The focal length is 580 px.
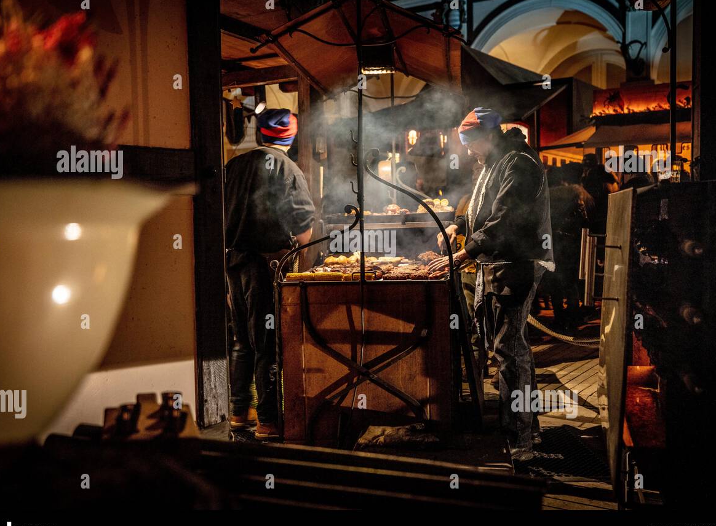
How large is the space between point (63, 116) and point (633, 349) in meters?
5.30

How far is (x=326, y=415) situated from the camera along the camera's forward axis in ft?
15.0

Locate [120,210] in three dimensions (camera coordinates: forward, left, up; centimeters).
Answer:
(409, 166, 37)

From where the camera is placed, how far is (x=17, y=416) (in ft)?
11.7

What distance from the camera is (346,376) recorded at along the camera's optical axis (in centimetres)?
454

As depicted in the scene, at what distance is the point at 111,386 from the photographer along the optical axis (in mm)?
4081

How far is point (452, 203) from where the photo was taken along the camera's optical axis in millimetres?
12299

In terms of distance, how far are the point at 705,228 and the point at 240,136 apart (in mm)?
6650

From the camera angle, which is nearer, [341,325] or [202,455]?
[202,455]

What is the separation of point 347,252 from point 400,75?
12364mm

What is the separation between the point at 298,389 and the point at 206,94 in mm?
2426

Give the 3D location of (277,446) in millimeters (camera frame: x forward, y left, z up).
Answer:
(3026, 421, -957)

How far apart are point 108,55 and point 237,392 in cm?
328

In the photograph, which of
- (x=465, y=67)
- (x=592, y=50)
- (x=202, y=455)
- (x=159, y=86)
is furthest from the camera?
(x=592, y=50)

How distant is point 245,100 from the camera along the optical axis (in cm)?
1027

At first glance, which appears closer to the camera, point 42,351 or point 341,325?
point 42,351

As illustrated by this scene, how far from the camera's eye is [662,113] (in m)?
14.3

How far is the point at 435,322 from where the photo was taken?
4454mm

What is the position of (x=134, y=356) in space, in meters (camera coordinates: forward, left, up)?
(4.24, 1.63, -0.68)

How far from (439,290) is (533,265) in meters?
0.97

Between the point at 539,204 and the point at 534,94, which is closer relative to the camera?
the point at 539,204

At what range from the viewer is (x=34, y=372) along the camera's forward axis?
3.66 metres

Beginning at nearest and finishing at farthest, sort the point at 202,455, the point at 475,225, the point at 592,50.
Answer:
the point at 202,455, the point at 475,225, the point at 592,50
